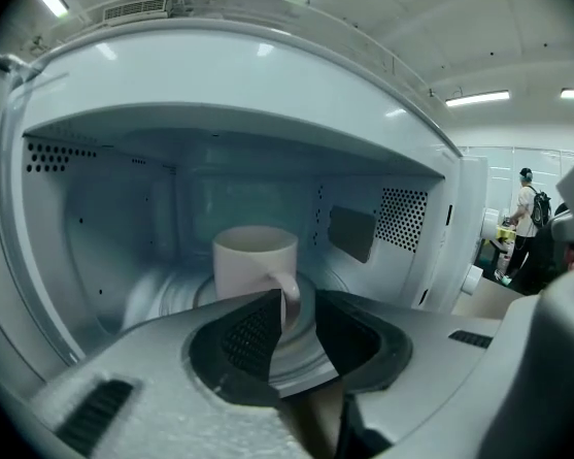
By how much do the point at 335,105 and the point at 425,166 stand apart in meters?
0.091

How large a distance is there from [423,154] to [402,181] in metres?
0.071

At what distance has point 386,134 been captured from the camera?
0.209ft

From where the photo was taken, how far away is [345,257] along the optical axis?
0.812ft

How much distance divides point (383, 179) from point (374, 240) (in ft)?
0.268

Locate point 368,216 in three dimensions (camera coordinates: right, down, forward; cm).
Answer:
(11.3, -1.7, 19.9)

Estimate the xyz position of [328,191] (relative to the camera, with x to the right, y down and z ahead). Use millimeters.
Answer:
(81, -75, 291)

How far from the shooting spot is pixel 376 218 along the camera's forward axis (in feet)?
0.609

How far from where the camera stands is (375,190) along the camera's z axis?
184 mm

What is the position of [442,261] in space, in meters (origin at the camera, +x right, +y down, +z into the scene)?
(0.179, 0.042, 0.131)

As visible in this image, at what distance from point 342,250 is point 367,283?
0.071 m

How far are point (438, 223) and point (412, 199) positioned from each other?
0.037 m

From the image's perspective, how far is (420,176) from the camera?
120 millimetres

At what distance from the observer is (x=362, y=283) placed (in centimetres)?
21.1

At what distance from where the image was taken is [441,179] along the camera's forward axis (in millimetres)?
102

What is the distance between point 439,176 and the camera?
0.103 meters

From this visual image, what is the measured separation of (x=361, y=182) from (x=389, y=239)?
0.094 metres

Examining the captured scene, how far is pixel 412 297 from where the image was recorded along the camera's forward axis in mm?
141
